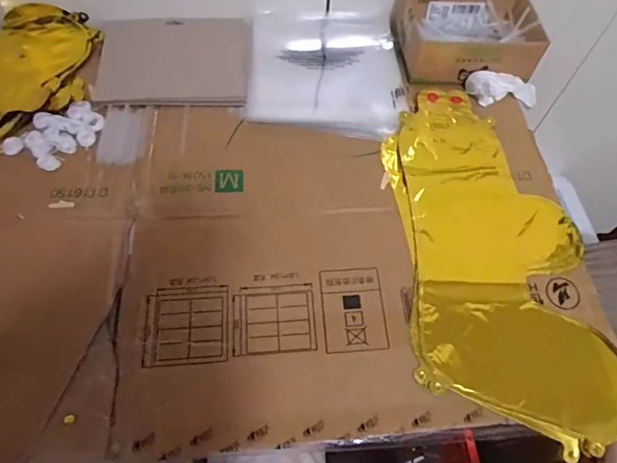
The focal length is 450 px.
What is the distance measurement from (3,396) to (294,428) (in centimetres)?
33.8

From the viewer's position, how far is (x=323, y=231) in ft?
1.722

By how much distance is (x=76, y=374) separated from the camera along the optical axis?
444 millimetres

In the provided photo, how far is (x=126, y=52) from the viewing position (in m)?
0.632

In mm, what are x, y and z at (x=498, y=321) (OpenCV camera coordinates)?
(200, 95, 473)

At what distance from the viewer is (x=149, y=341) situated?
0.459 m

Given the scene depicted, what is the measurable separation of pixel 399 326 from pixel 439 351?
4.7cm

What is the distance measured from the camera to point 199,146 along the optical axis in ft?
1.891

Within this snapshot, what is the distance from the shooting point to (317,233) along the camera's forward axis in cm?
52.4

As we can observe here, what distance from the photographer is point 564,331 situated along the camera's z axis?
0.466m

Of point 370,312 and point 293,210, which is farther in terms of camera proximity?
point 293,210

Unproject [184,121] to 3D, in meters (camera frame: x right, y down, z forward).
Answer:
(-0.159, -0.142, 0.592)

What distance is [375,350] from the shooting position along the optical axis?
1.511 feet

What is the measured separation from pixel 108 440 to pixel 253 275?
203 mm

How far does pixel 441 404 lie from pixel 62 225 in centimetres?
45.2

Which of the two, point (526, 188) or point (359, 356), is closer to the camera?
point (359, 356)

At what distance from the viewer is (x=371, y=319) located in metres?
0.476

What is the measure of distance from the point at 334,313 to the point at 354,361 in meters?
0.053

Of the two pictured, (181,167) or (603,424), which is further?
(181,167)

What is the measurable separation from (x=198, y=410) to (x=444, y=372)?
0.242 m

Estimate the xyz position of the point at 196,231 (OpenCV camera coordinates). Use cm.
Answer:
(-12.6, 0.0, 51.8)
